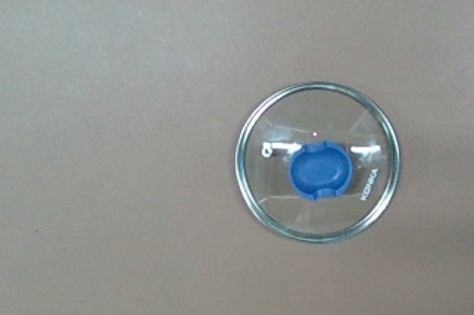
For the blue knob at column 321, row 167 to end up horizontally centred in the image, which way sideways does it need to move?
Left
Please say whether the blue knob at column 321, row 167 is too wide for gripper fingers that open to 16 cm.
No
